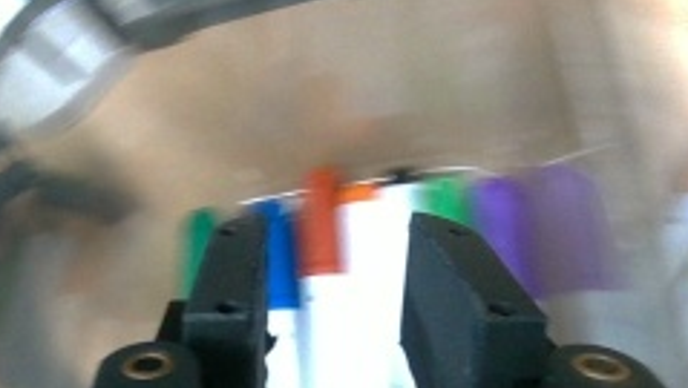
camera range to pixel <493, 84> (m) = 0.271
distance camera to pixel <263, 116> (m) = 0.294
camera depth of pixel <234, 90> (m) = 0.304
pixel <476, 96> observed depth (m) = 0.271
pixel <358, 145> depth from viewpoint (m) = 0.277
